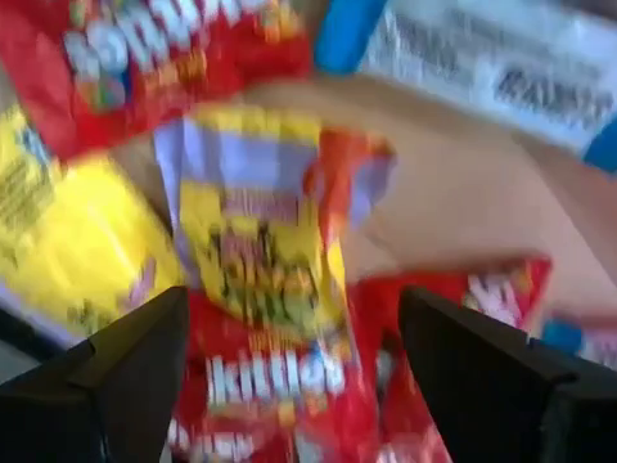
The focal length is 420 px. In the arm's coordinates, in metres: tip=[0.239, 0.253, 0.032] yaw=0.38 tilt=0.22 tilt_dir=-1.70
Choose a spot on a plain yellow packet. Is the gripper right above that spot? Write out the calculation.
Plain yellow packet: pixel (53, 238)
Where the gripper would land: (301, 277)
Error right in the picture ≈ -0.079 m
Error up in the picture ≈ 0.001 m
Picture right, in the arm's axes = (cos(yaw), sin(yaw)) = (cos(0.38), sin(0.38)) = (0.929, 0.371)
Picture up, in the arm's axes = (-sin(yaw), cos(yaw)) = (-0.371, 0.929)
Move = error right · picture right + error up · picture up = -0.079 · (0.929, 0.371) + 0.001 · (-0.371, 0.929) = (-0.074, -0.028) m
Target = tip + move = (0.239, 0.253) + (-0.074, -0.028) = (0.165, 0.225) m
Distance to move = √((-0.074)² + (-0.028)²) = 0.079 m
Lined up (within 0.02 m)? 0.079 ≥ 0.02, so no
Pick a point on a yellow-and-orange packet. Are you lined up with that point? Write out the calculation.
Yellow-and-orange packet: pixel (259, 245)
Where the gripper would land: (301, 277)
Error right in the picture ≈ -0.014 m
Error up in the picture ≈ 0.006 m
Picture right, in the arm's axes = (cos(yaw), sin(yaw)) = (cos(0.38), sin(0.38)) = (0.929, 0.371)
Picture up, in the arm's axes = (-sin(yaw), cos(yaw)) = (-0.371, 0.929)
Move = error right · picture right + error up · picture up = -0.014 · (0.929, 0.371) + 0.006 · (-0.371, 0.929) = (-0.015, 0.000) m
Target = tip + move = (0.239, 0.253) + (-0.015, 0.000) = (0.224, 0.253) m
Distance to move = √((-0.015)² + 0.000²) = 0.015 m
Lined up (within 0.02 m)? 0.015 < 0.02, so yes
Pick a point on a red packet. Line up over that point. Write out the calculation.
Red packet: pixel (278, 386)
Where the gripper would land: (301, 277)
Error right in the picture ≈ -0.005 m
Error up in the picture ≈ -0.051 m
Picture right, in the arm's axes = (cos(yaw), sin(yaw)) = (cos(0.38), sin(0.38)) = (0.929, 0.371)
Picture up, in the arm's axes = (-sin(yaw), cos(yaw)) = (-0.371, 0.929)
Move = error right · picture right + error up · picture up = -0.005 · (0.929, 0.371) + (-0.051) · (-0.371, 0.929) = (0.014, -0.049) m
Target = tip + move = (0.239, 0.253) + (0.014, -0.049) = (0.253, 0.204) m
Distance to move = √(0.014² + (-0.049)²) = 0.051 m
Lined up to begin with (within 0.02 m)? 0.051 ≥ 0.02, so no
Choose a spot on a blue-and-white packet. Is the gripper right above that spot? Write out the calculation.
Blue-and-white packet: pixel (509, 58)
Where the gripper would land: (301, 277)
Error right in the picture ≈ 0.046 m
Error up in the picture ≈ 0.056 m
Picture right, in the arm's axes = (cos(yaw), sin(yaw)) = (cos(0.38), sin(0.38)) = (0.929, 0.371)
Picture up, in the arm's axes = (-sin(yaw), cos(yaw)) = (-0.371, 0.929)
Move = error right · picture right + error up · picture up = 0.046 · (0.929, 0.371) + 0.056 · (-0.371, 0.929) = (0.022, 0.069) m
Target = tip + move = (0.239, 0.253) + (0.022, 0.069) = (0.261, 0.322) m
Distance to move = √(0.022² + 0.069²) = 0.072 m
Lined up (within 0.02 m)? 0.072 ≥ 0.02, so no
